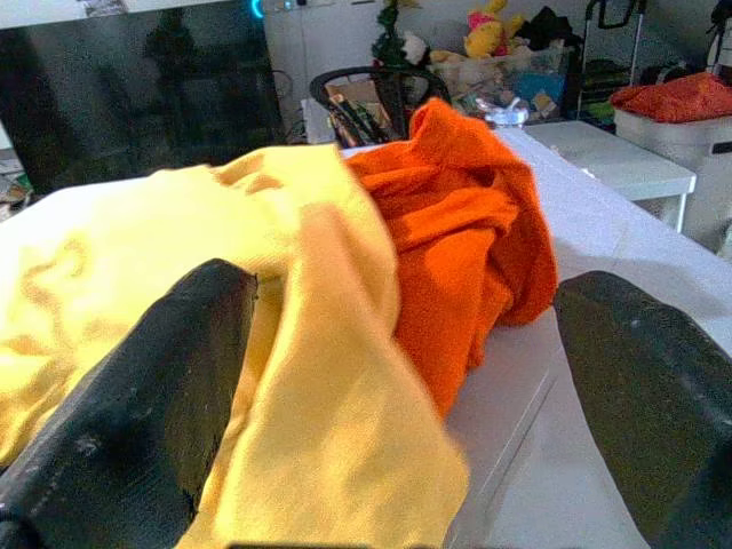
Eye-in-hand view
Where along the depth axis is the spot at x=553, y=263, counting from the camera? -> The spot at x=553, y=263 sits about 10.0 inches away.
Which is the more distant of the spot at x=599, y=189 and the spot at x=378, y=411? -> The spot at x=599, y=189 sits farther back.
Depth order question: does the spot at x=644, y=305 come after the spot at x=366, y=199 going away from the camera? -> no
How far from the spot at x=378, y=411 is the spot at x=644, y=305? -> They're about 2.7 inches apart.
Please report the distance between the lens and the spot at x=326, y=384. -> That's 4.8 inches.
